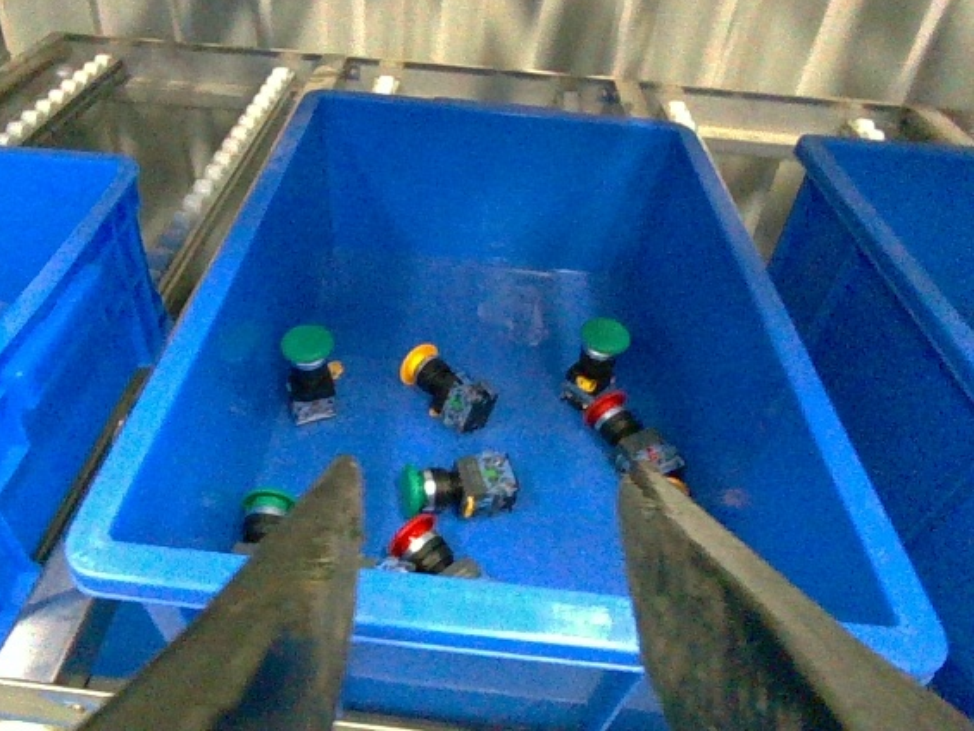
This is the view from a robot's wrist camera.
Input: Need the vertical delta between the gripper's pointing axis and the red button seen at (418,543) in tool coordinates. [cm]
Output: down by 25.9
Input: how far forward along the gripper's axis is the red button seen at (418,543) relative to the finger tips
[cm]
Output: 22.6
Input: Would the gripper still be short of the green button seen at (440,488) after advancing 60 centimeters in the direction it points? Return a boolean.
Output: false
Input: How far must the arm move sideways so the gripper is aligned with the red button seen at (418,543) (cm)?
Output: left by 1.1
